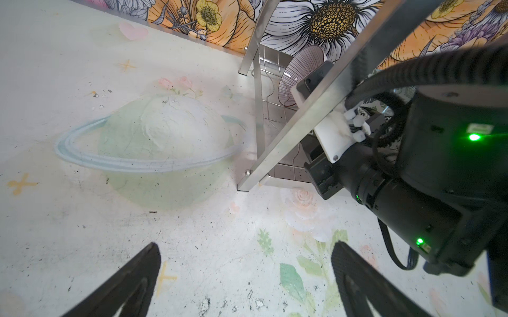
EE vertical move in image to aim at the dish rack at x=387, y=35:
up
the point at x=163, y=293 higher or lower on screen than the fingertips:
lower
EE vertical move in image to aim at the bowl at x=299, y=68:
up
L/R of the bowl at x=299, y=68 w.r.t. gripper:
right
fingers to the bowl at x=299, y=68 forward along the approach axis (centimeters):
35
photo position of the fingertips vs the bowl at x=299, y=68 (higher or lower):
lower
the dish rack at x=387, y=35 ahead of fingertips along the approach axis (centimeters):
6
